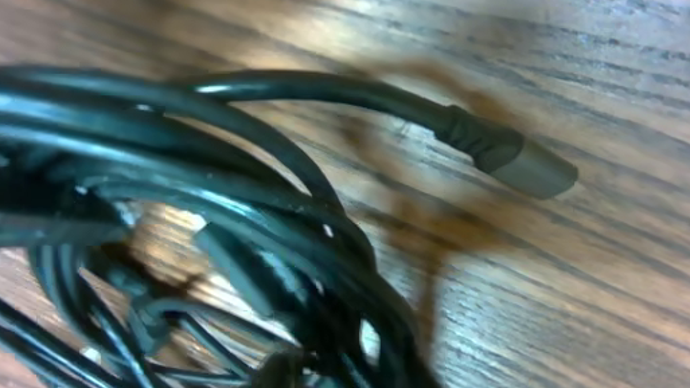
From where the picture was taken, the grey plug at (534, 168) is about 0.103 metres away.
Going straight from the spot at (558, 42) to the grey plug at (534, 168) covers 0.029 metres.
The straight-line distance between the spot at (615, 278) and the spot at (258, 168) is 0.090 metres.
